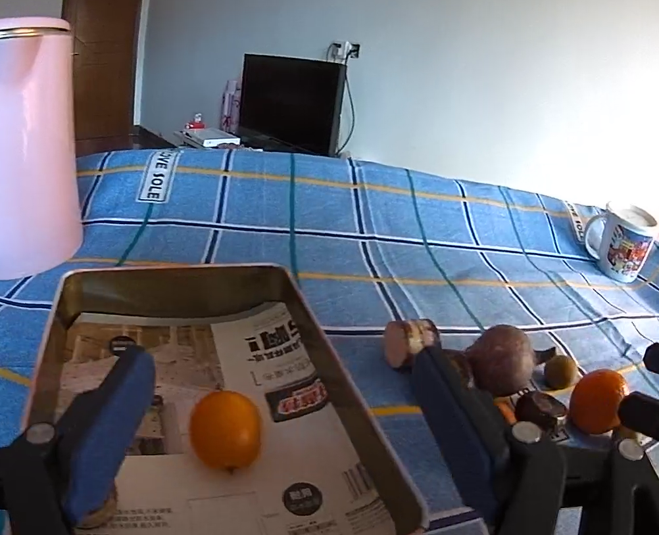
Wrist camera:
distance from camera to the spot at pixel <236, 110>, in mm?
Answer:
About 2236mm.
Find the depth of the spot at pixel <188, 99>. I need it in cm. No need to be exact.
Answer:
The spot at pixel <188, 99> sits about 295cm away.
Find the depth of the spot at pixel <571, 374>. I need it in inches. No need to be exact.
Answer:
Somewhere near 10in.
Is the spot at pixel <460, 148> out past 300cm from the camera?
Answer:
No
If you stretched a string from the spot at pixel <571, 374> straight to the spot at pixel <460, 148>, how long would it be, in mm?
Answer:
Close to 1323mm.
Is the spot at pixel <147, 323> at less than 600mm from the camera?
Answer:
Yes
